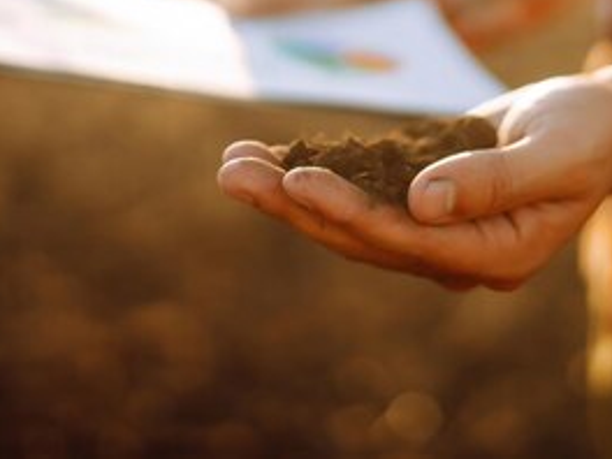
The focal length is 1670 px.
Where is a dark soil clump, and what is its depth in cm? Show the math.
Pixel: (392, 154)
Edges: (286, 168), (494, 137)
Span in pixels = √((494 - 286)² + (168 - 137)²) = 210 px
Physical span ≈ 7.7 cm
Depth = focal length × physical span / span in pixels = 1670 × 7.7 / 210 = 61.2 cm
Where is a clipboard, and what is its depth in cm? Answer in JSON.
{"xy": [179, 40], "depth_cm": 80.9}
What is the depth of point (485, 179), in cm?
57.5
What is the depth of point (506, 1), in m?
0.981
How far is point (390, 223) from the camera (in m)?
0.574
